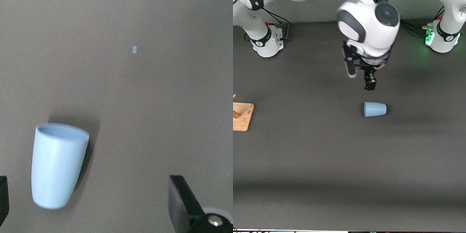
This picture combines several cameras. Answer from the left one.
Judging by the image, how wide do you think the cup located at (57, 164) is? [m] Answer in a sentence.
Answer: The cup located at (57, 164) measures 0.073 meters across.
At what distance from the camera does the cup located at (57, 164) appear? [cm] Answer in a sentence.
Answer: The z-distance from the camera to the cup located at (57, 164) is 37.7 centimeters.
